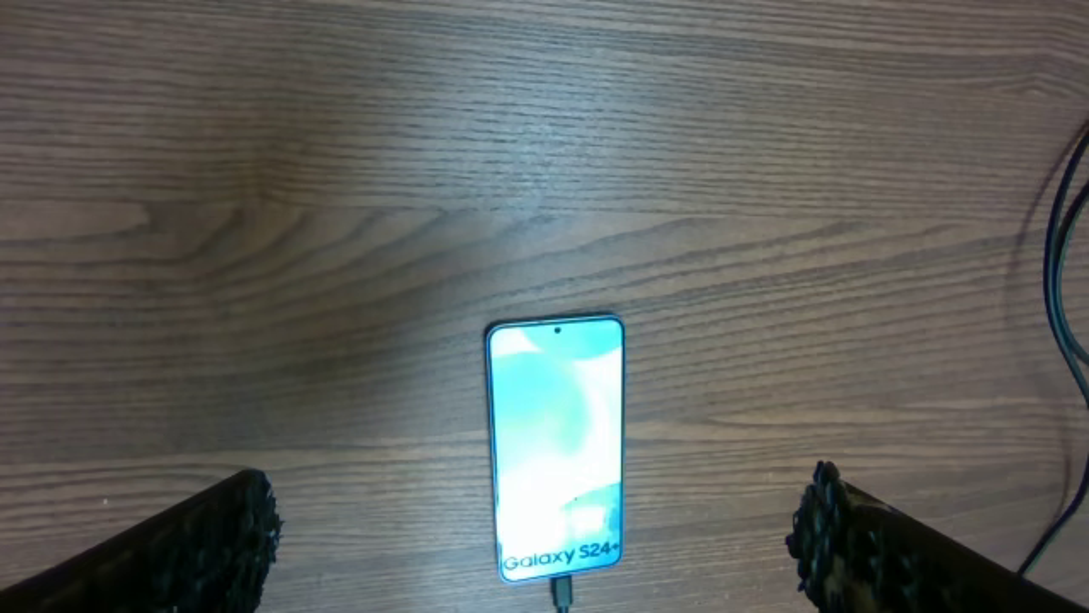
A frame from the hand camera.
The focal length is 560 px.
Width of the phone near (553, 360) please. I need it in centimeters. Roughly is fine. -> Roughly 7 centimeters
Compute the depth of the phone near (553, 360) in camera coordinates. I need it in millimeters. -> Roughly 294 millimeters
